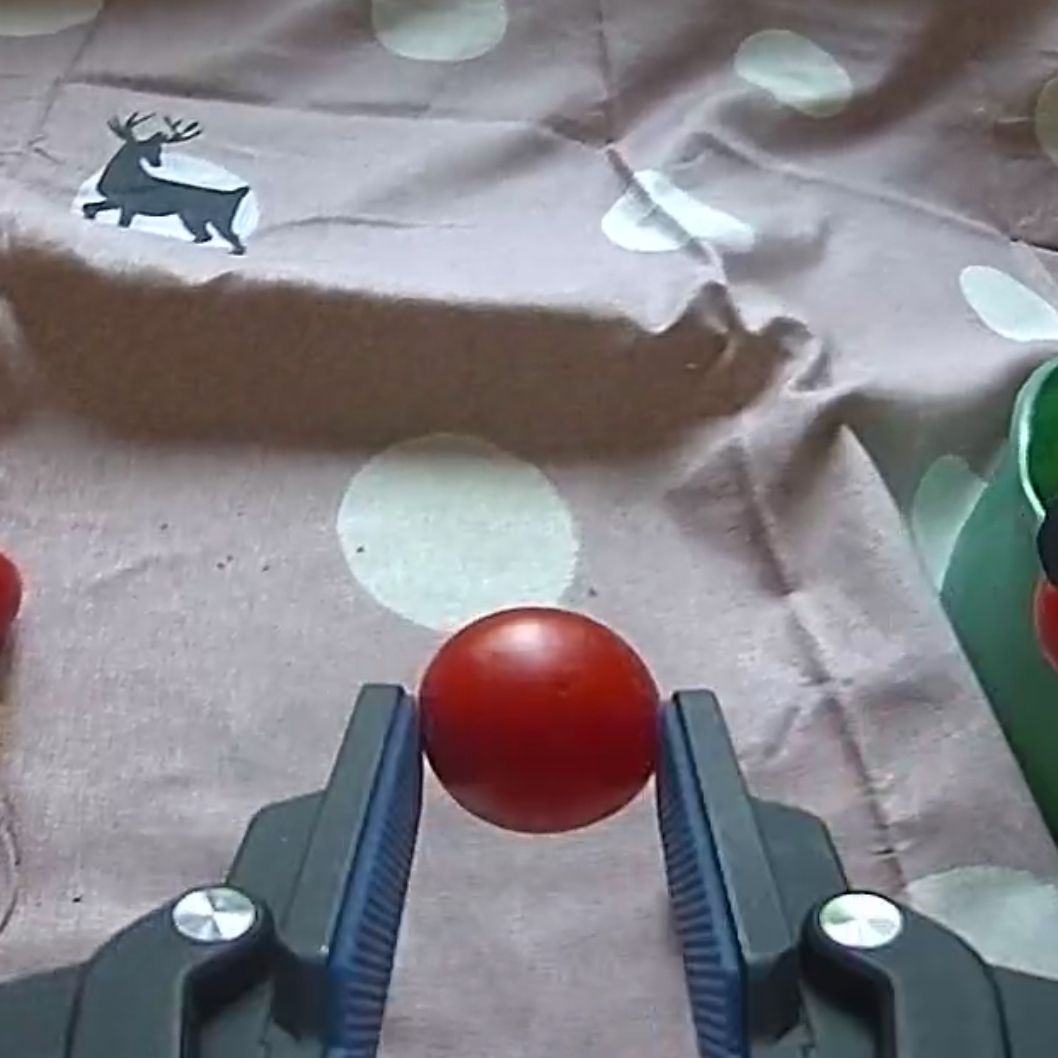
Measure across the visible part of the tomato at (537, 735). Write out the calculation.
Actual size ≈ 2.7 cm
Edge pixels: (537, 607), (537, 833)
Size in the image = 833 − 607 = 226 px
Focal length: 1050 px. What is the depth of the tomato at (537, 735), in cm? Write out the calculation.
Depth = focal length × actual size ÷ size in the image = 1050 × 2.7 ÷ 226 = 12.5 cm
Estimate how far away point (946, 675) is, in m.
0.26
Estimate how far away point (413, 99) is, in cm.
43.9
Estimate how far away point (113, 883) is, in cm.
19.0
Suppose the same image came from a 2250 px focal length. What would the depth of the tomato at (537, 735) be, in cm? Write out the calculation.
Depth = focal length × actual size ÷ size in the image = 2250 × 2.7 ÷ 226 = 26.9 cm
